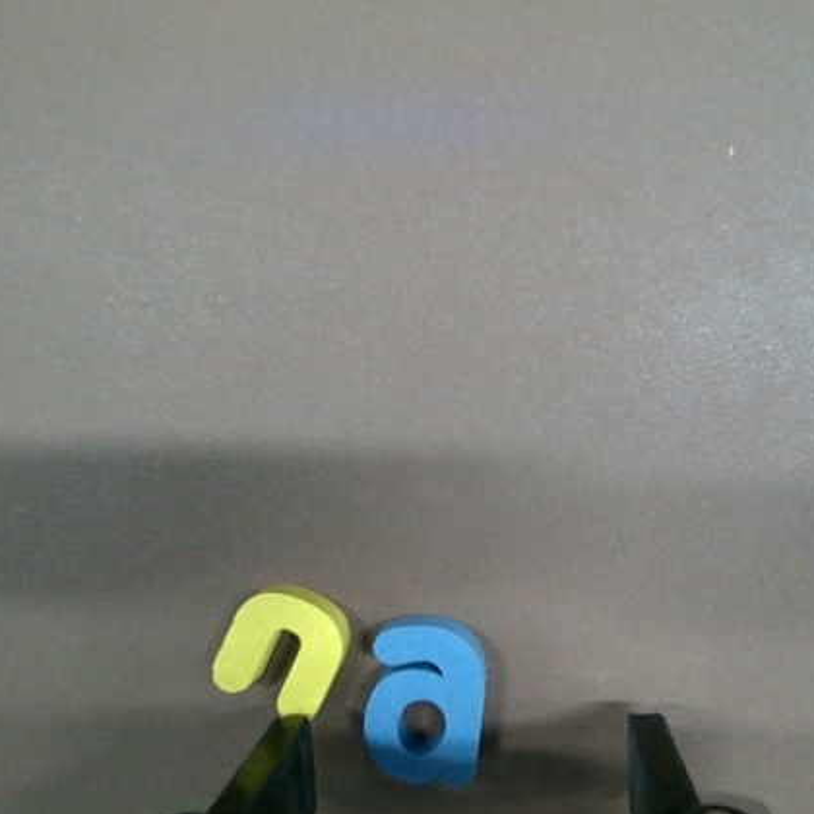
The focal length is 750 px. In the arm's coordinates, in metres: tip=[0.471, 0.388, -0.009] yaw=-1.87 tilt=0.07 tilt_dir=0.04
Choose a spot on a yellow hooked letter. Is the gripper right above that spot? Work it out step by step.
Yellow hooked letter: pixel (316, 650)
Spot straight below the gripper: (470, 741)
Gap right in the picture ~ -0.029 m
Gap up in the picture ~ 0.024 m
Picture right, in the arm's axes = (cos(yaw), sin(yaw)) = (cos(-1.87), sin(-1.87)) = (-0.295, -0.956)
Picture up, in the arm's axes = (-sin(yaw), cos(yaw)) = (0.956, -0.295)
Move = gap right * picture right + gap up * picture up = -0.029 * (-0.295, -0.956) + 0.024 * (0.956, -0.295) = (0.031, 0.021) m
Goal = tip + move = (0.471, 0.388) + (0.031, 0.021) = (0.502, 0.409) m
Length of the move = sqrt(0.031**2 + 0.021**2) = 0.037 m
Lined up (within 0.02 m)? 0.037 >= 0.02, so no
